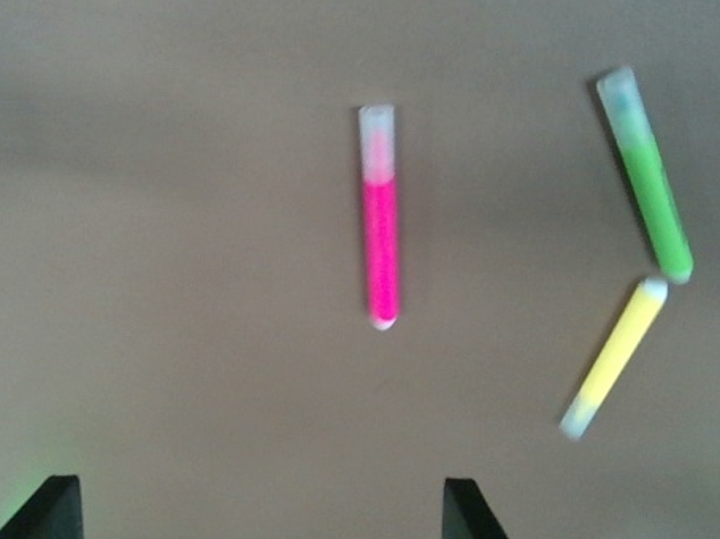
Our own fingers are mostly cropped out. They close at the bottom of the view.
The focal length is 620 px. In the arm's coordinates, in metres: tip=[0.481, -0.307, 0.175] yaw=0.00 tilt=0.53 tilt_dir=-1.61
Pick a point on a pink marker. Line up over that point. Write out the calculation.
Pink marker: at (375, 118)
Going straight down, the gripper lands at: (283, 196)
Error right in the image ≈ 0.044 m
Error up in the image ≈ 0.044 m
Image right, in the arm's axes = (cos(yaw), sin(yaw)) = (cos(0.00), sin(0.00)) = (1.000, 0.000)
Image up, in the arm's axes = (-sin(yaw), cos(yaw)) = (0.000, 1.000)
Move = error right * image right + error up * image up = 0.044 * (1.000, 0.000) + 0.044 * (0.000, 1.000) = (0.044, 0.044) m
Target = tip + move = (0.481, -0.307) + (0.044, 0.044) = (0.525, -0.263) m
Distance to move = sqrt(0.044^2 + 0.044^2) = 0.062 m
Already lined up (within 0.02 m)? 0.062 >= 0.02, so no
